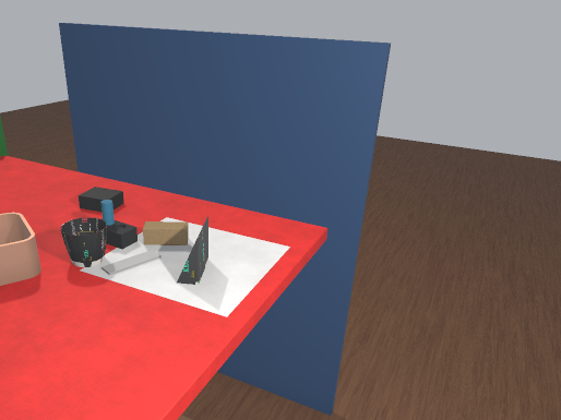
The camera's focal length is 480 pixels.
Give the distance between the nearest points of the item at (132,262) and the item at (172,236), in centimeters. Around 2.6cm.
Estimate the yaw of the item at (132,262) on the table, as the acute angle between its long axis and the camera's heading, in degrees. Around 42°.
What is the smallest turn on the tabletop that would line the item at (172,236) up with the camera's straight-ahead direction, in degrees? Around 82°.
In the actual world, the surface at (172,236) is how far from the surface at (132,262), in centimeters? Around 9.9cm.
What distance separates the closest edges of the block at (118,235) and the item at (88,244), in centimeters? Around 2.9cm.
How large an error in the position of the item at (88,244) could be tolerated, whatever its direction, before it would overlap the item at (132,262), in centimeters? Around 1.6cm.
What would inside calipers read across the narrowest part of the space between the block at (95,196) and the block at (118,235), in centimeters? Around 9.0cm.
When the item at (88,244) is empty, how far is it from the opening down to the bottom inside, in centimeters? Around 6.2cm.
